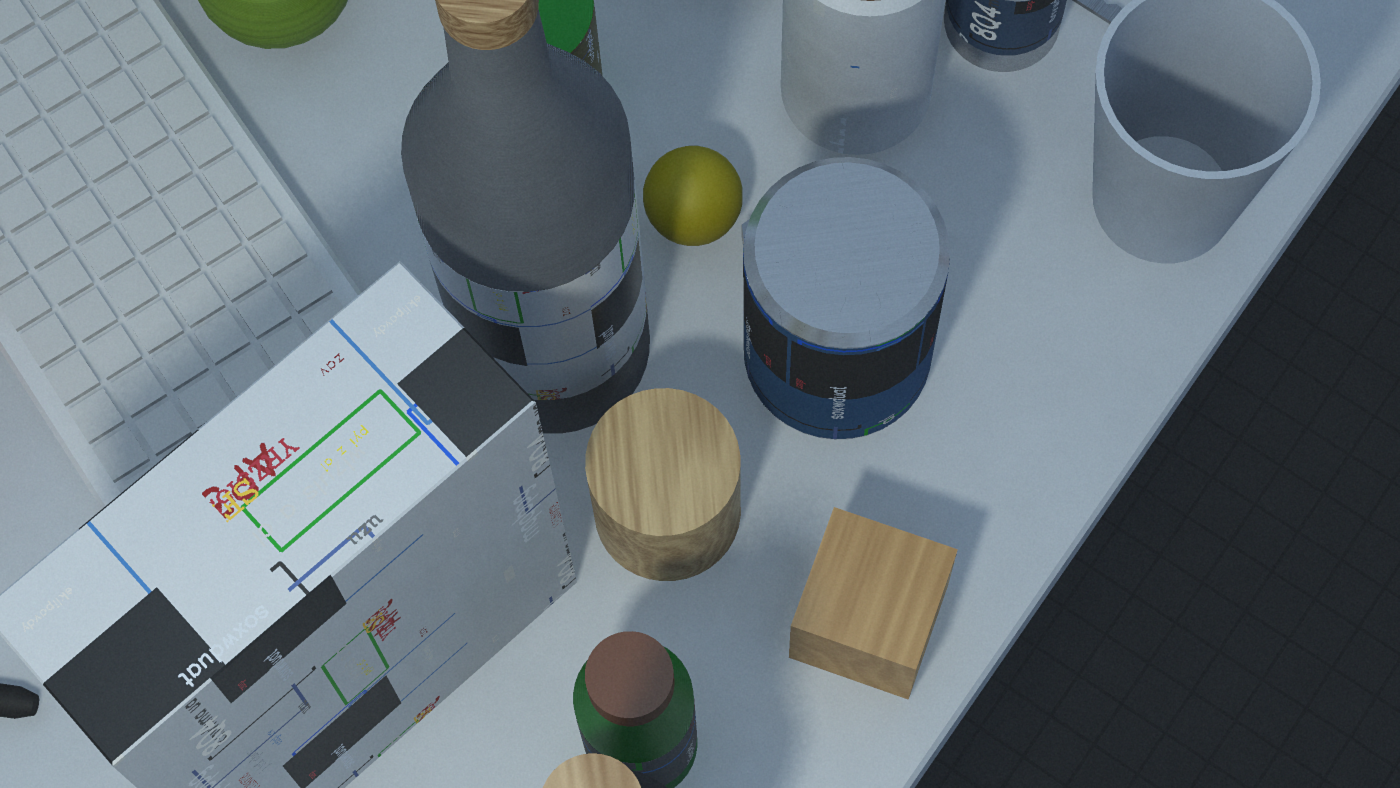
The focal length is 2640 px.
The direct distance between the cylinder seen at (664,483) and the cup seen at (1194,117) works out to twenty-seven centimetres.
The direct distance between the spot at (994,463) and the block seen at (871,602) works out to ten centimetres.
The direct distance between the spot at (739,203) and the bottle seen at (531,210) works out to twenty-one centimetres.
The direct distance between the spot at (1255,774) and the spot at (462,407) works out to one hundred twenty-three centimetres.
The direct distance between the spot at (852,295) and the spot at (797,143) works out to sixteen centimetres.
From the lens, the bottle seen at (531,210) is about eighty-five centimetres away.
